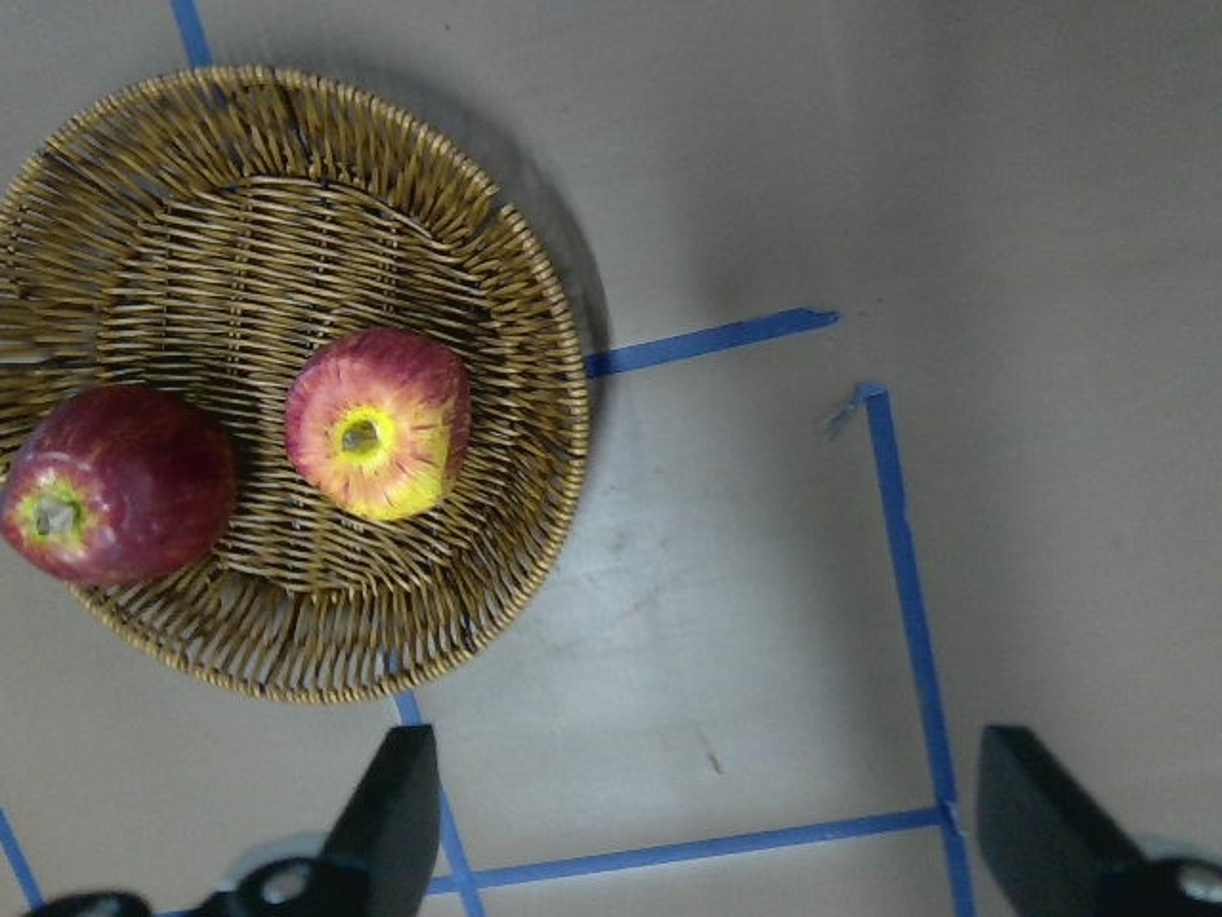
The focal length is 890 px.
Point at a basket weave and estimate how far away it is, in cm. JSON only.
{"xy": [222, 220], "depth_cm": 36.3}
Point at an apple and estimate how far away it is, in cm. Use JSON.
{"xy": [121, 488], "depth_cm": 32.8}
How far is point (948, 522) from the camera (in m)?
0.38
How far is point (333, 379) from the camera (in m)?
0.32
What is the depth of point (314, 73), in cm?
34.9
